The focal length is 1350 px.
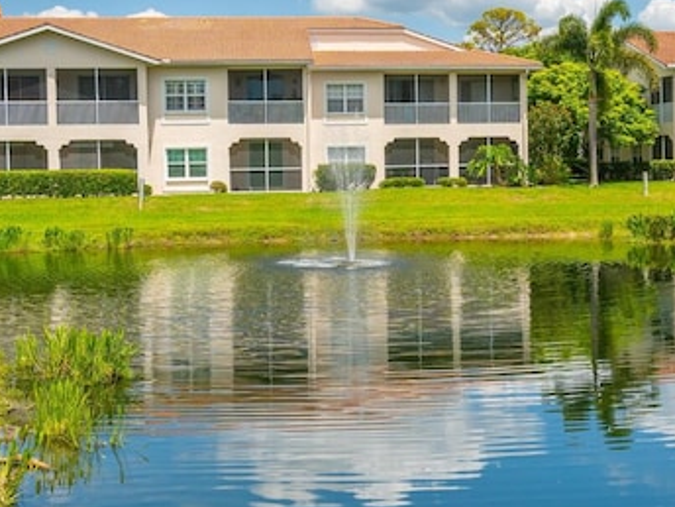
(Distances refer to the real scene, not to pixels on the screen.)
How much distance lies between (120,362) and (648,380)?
5023 mm

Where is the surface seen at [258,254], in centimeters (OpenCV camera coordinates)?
(-162, 2, 2759)

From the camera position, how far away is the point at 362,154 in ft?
146

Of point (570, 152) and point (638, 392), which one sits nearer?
point (638, 392)

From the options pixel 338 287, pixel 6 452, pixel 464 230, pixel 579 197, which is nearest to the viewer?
pixel 6 452

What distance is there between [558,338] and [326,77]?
30.4 metres

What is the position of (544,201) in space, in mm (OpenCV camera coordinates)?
(5797, -1457, 37447)

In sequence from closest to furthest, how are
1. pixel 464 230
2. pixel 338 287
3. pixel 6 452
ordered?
1. pixel 6 452
2. pixel 338 287
3. pixel 464 230

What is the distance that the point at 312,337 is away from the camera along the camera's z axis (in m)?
15.8

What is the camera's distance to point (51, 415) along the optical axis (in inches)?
407

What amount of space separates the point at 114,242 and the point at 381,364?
16411 millimetres

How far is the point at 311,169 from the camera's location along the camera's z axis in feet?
146

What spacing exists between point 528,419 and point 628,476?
194 cm

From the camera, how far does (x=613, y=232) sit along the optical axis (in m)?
30.5

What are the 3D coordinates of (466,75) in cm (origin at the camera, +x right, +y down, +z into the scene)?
(438, -605, 4561)

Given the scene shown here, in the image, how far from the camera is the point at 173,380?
1294 cm

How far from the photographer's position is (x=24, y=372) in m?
12.9

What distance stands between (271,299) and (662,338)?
624 centimetres

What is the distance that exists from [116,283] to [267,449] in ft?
39.3

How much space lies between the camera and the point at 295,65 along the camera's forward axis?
144 ft

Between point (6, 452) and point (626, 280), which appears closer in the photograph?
point (6, 452)

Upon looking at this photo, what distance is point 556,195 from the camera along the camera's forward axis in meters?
39.0

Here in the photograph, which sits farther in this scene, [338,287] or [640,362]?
[338,287]
